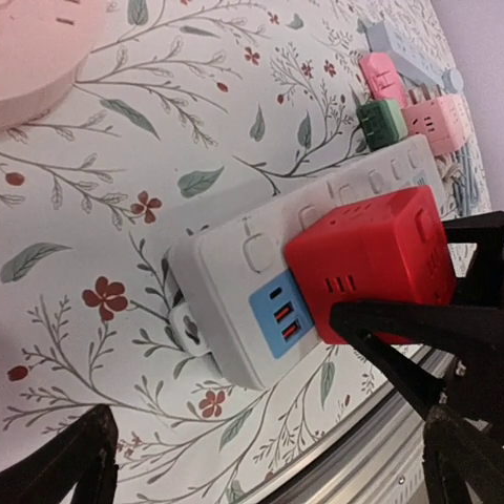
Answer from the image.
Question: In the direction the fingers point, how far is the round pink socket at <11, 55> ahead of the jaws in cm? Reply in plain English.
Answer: 5.3 cm from the fingertips.

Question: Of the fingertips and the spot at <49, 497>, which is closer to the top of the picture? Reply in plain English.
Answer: The fingertips are nearer the top of the picture than the spot at <49, 497>.

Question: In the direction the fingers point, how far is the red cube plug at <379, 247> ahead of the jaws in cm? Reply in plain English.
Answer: 6.2 cm from the fingertips.

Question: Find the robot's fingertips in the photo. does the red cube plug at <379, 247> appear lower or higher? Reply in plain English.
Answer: The red cube plug at <379, 247> is higher in the photo.

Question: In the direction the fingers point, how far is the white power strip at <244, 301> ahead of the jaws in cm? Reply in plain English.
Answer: 6.4 cm from the fingertips.

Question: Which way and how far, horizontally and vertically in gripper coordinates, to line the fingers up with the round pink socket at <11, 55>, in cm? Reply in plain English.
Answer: It's 9.5 cm to the left and 11.1 cm up in the gripper's frame.

